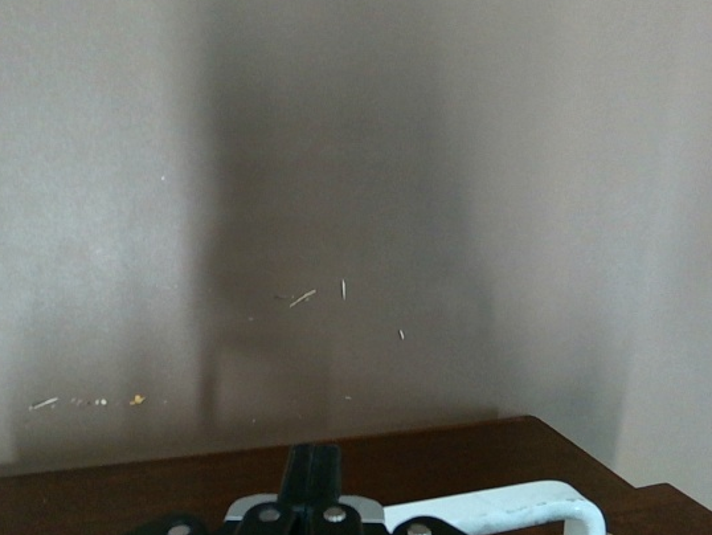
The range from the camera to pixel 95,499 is 23.7 cm.
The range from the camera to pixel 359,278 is 29.6 cm.
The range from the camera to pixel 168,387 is 27.4 cm.
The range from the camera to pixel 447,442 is 30.5 cm.
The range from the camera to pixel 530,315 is 33.5 cm.
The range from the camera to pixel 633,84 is 32.7 cm.
